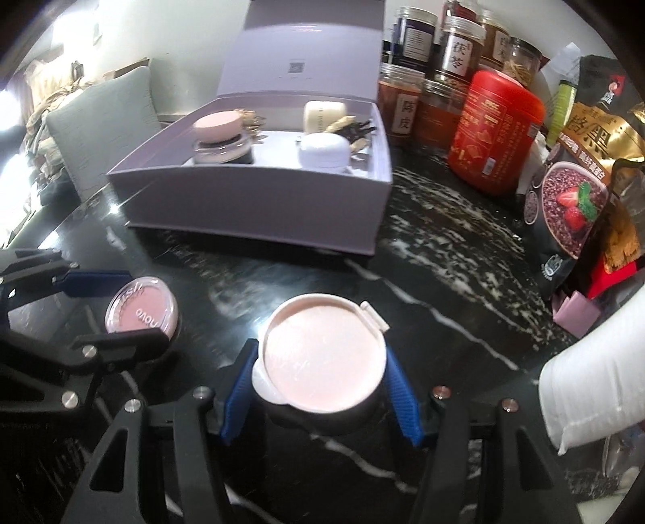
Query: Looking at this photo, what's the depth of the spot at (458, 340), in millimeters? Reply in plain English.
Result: From where the picture was taken, the spot at (458, 340) is about 136 millimeters away.
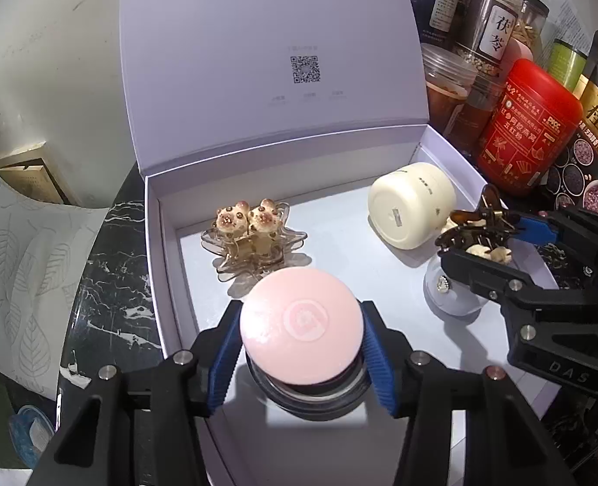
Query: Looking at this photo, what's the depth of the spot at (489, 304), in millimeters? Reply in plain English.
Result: From where the picture was taken, the spot at (489, 304) is about 166 millimeters away.
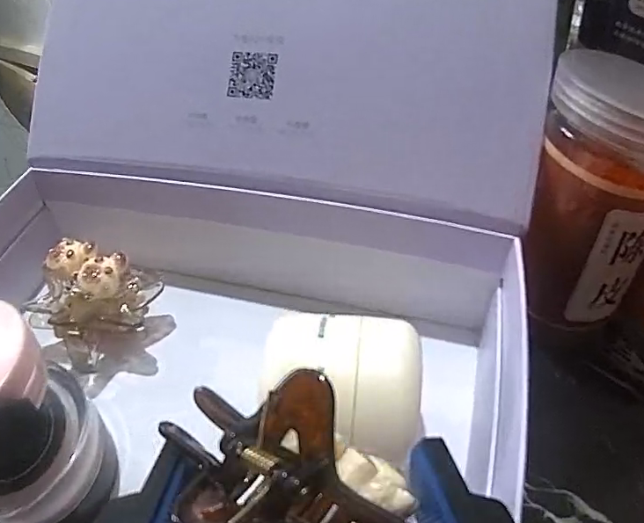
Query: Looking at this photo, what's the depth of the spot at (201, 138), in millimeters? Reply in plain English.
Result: From where the picture was taken, the spot at (201, 138) is about 209 millimeters away.
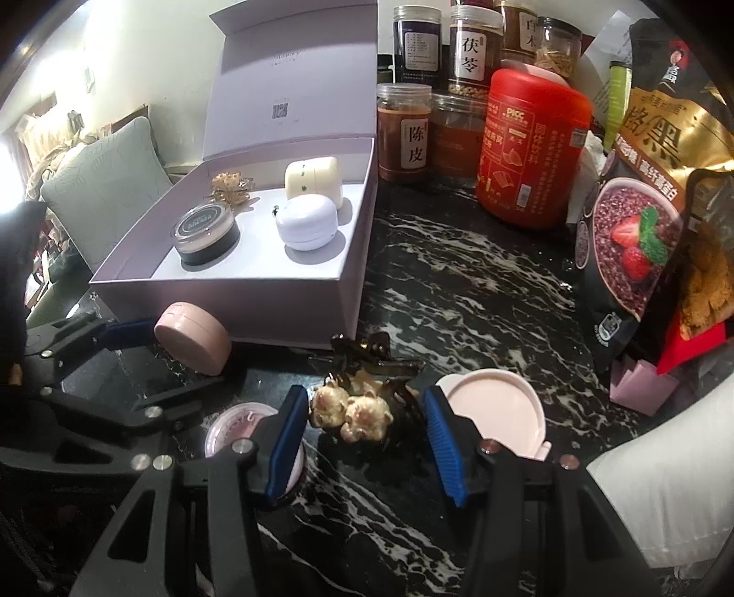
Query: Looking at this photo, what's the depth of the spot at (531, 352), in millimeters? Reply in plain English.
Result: From where the picture was taken, the spot at (531, 352) is about 161 millimeters away.
